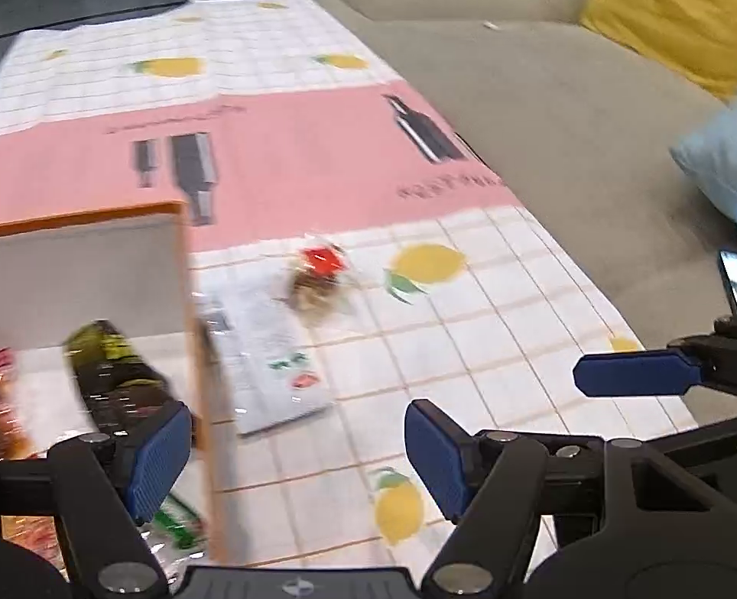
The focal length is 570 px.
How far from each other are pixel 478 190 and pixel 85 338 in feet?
1.289

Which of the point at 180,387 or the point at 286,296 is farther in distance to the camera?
the point at 286,296

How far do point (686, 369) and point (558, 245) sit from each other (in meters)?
0.342

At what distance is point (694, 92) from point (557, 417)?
2.621 ft

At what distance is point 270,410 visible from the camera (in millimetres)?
350

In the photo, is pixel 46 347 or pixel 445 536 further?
pixel 46 347

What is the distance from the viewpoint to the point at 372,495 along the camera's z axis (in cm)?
32.5

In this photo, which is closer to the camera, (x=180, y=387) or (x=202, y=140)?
(x=180, y=387)

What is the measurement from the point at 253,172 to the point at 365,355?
0.248 m

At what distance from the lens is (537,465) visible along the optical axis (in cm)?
9.3

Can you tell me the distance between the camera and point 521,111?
709mm

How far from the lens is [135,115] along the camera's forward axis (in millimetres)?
622

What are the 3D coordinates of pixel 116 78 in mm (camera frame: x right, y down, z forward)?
(-345, -309, 698)

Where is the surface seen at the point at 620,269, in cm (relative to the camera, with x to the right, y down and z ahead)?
(24.2, -2.7, 50.9)

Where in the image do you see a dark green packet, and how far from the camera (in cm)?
(119, 378), 31.2 cm

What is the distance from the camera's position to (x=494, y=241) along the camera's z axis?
500 millimetres

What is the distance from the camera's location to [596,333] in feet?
1.418

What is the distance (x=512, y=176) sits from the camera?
1.950ft
